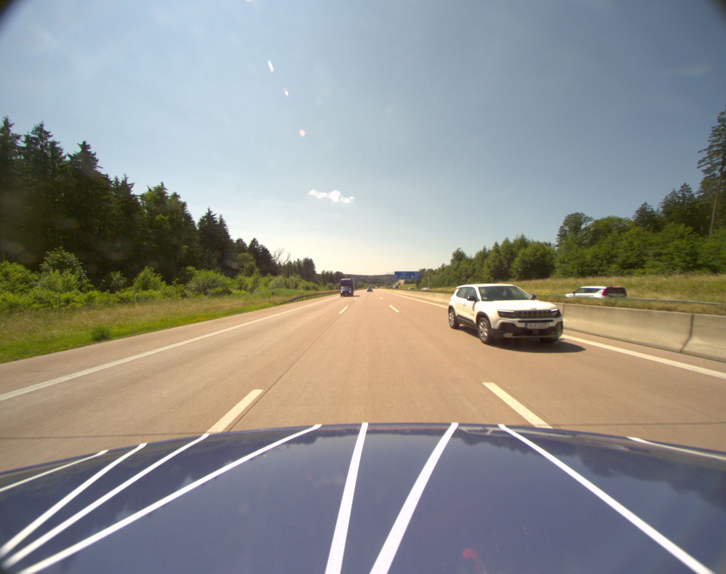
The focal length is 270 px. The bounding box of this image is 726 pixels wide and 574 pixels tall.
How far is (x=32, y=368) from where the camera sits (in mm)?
6315

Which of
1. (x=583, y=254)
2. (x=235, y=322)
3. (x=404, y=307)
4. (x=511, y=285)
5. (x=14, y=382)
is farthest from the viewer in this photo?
(x=511, y=285)

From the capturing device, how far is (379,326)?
11.1 metres

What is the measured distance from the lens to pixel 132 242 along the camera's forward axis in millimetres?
45572

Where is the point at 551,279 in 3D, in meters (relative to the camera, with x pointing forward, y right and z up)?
(53.42, 38.15, 1.54)

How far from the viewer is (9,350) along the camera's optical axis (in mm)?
8144

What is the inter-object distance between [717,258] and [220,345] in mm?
51546

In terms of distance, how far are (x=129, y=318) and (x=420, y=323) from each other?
607 inches

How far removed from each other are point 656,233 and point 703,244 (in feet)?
17.1

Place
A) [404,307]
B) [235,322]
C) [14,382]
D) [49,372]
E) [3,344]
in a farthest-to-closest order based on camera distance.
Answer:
[404,307]
[235,322]
[3,344]
[49,372]
[14,382]

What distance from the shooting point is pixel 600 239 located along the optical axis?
48.6m

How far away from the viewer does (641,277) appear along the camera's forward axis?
35.9 m

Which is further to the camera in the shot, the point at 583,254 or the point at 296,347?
the point at 583,254

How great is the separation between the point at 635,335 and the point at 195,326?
16170 mm

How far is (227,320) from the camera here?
585 inches

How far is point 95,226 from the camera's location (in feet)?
145

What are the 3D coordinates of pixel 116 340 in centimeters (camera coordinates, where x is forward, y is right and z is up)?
(954, -881, -193)

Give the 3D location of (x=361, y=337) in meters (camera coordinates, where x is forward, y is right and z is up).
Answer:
(8.76, -0.05, -1.68)

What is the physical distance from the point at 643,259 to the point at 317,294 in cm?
5218

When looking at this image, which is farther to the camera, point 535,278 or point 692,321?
point 535,278

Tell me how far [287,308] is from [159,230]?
132 feet

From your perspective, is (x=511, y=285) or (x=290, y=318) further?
(x=511, y=285)

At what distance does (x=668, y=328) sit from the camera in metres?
5.76
